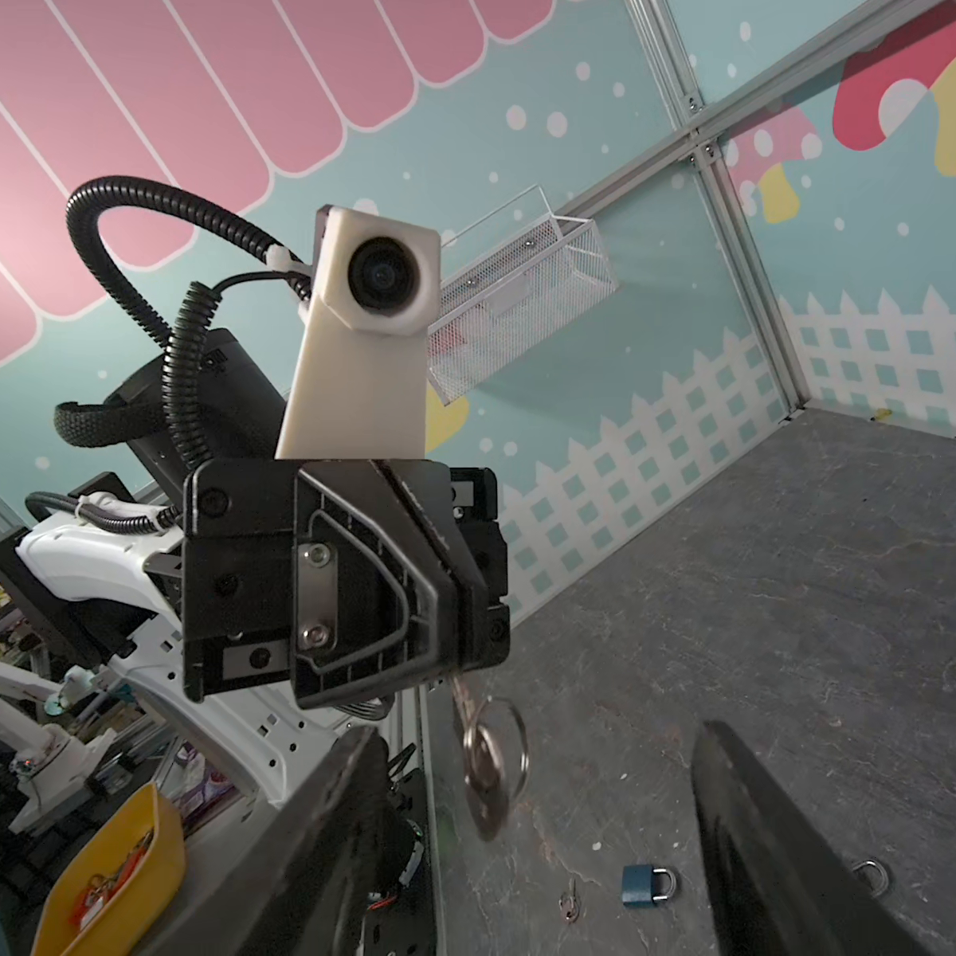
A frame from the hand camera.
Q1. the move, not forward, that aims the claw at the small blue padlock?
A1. right by 8.0 cm, down by 36.8 cm

